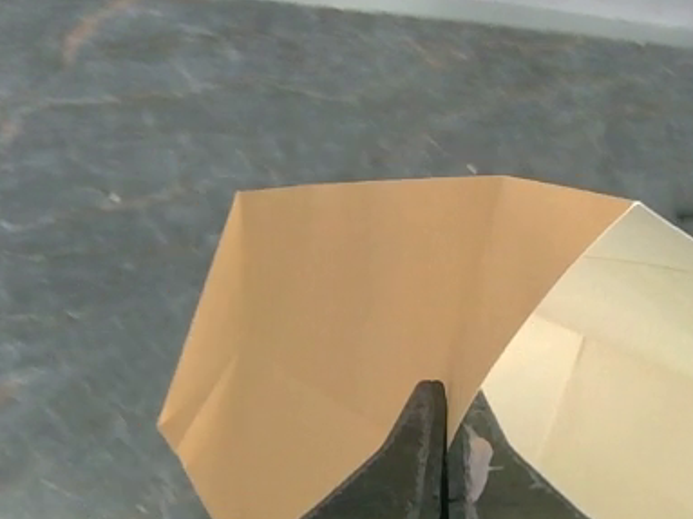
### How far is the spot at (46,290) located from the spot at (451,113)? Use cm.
Just about 31.1 cm.

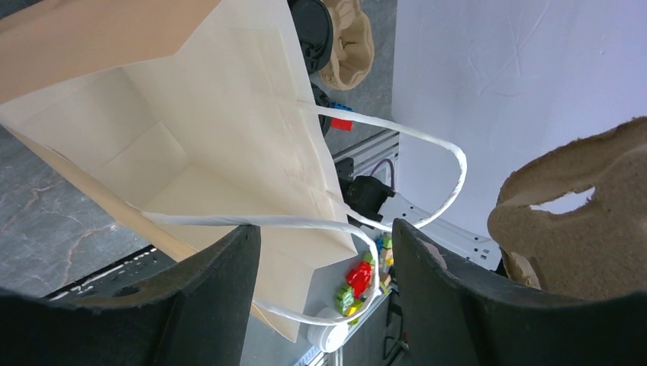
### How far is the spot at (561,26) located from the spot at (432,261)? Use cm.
Just about 66.8 cm.

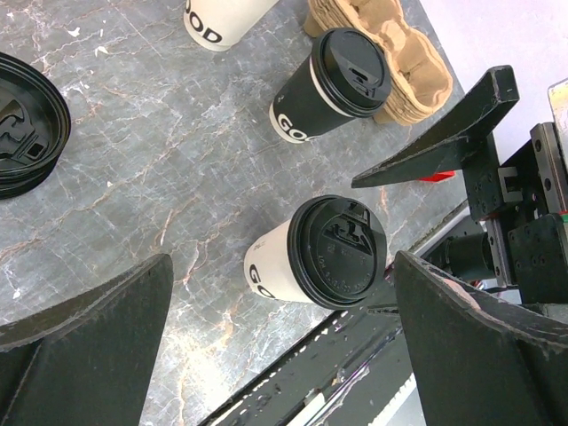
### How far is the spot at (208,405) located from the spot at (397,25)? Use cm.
Just about 47.0 cm.

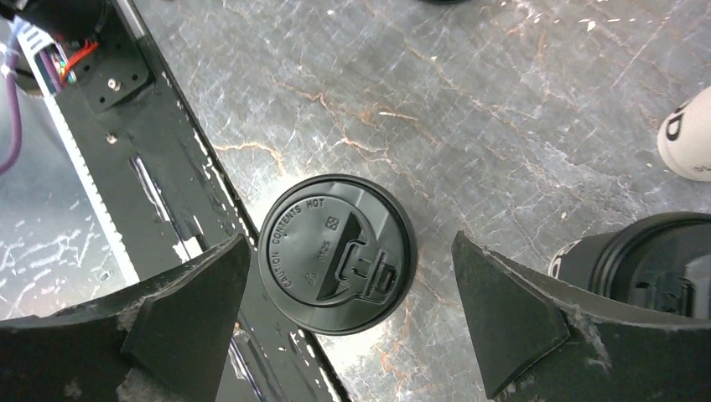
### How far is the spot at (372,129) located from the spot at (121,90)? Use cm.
Just about 25.1 cm.

